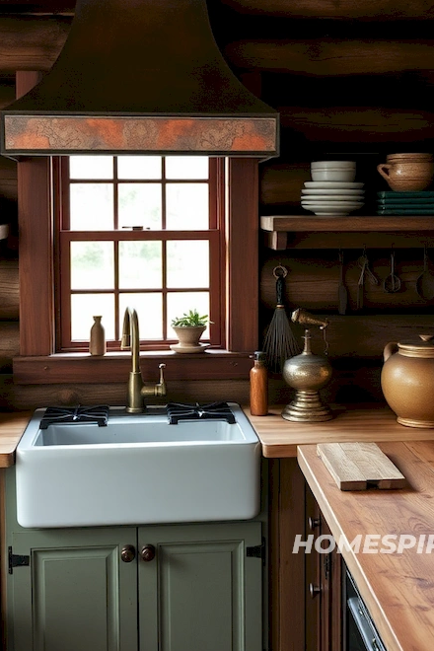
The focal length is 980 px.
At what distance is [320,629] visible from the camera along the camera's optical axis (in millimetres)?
3170

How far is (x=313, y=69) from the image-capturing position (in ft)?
12.9

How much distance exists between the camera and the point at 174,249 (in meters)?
4.14

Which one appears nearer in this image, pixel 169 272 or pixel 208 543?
pixel 208 543

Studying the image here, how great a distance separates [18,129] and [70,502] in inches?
50.0

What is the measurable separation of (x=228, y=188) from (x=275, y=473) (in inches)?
46.6

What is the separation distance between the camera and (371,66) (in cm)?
395

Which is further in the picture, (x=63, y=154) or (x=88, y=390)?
(x=88, y=390)

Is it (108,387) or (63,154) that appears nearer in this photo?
(63,154)

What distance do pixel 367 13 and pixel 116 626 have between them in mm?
2540

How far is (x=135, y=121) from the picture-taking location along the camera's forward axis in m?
3.30

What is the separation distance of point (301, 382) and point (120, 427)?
73cm

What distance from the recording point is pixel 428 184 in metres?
3.83

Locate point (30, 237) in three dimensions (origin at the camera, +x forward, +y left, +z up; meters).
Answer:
(3.88, 0.74, 0.35)

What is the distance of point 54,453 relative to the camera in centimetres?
330

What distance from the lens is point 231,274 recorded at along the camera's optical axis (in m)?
3.97

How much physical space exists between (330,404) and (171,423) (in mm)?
706

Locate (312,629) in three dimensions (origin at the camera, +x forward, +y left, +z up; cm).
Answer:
(356, -35, -111)

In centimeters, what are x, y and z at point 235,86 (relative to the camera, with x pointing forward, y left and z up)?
(344, -6, 85)

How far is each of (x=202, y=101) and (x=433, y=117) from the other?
1.16 meters

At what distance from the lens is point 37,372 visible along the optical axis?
3.92 m
